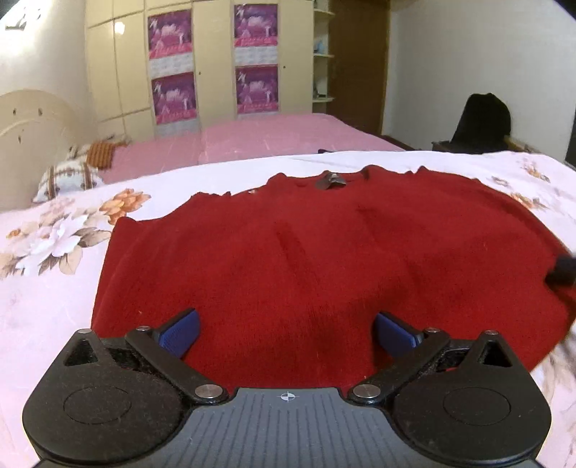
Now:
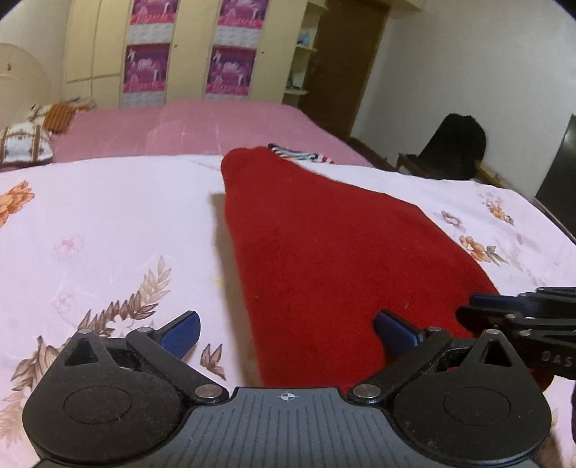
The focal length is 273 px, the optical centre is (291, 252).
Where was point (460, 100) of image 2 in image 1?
[479, 80]
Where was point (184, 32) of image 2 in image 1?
[205, 59]
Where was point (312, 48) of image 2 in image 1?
[328, 54]
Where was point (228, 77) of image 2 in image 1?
[257, 96]
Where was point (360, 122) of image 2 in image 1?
[389, 118]
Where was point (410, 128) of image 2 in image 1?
[437, 116]
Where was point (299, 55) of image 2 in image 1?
[318, 64]
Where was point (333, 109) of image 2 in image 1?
[361, 111]
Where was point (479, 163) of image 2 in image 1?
[508, 137]
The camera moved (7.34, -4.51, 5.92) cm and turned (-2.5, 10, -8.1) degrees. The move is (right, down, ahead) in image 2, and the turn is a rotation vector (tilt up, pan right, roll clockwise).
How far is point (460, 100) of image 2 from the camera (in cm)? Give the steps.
Same point in image 1: (479, 80)
Lens distortion: too large to triangulate
Depth by eye ≈ 179.6 cm
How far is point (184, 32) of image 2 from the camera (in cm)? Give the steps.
Same point in image 1: (205, 59)
Lens distortion: too large to triangulate
Depth by eye ≈ 148.4 cm
